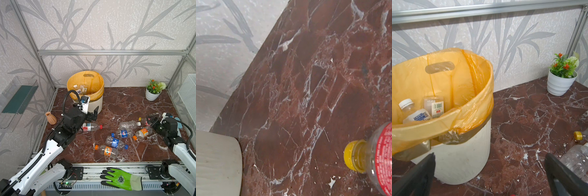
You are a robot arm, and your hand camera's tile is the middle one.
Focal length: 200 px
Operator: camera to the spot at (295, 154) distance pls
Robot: ~323 mm
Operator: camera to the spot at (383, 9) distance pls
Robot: ~244 mm
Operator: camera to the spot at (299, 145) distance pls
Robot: ~321 mm
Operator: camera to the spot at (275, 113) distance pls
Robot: ~411 mm
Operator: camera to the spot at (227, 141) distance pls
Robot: ~517 mm
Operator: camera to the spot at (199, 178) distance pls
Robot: ~416 mm
